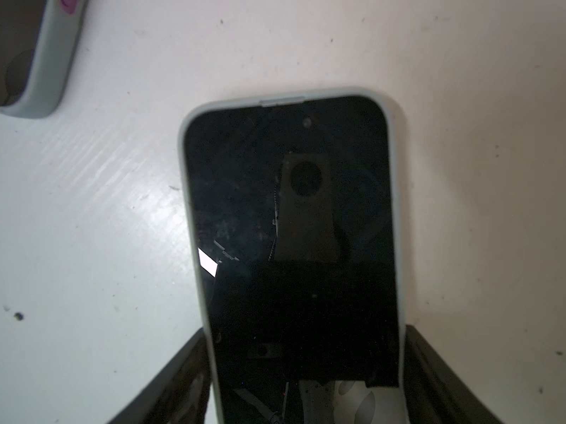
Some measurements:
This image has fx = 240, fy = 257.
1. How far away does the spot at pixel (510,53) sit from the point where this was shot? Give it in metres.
0.081 metres
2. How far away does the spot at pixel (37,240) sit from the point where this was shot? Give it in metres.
0.109 metres
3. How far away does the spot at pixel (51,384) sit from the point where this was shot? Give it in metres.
0.117 metres
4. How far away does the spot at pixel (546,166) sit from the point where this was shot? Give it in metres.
0.084 metres
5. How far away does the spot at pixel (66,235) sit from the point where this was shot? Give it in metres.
0.107 metres
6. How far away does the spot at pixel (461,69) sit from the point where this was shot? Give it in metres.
0.084 metres
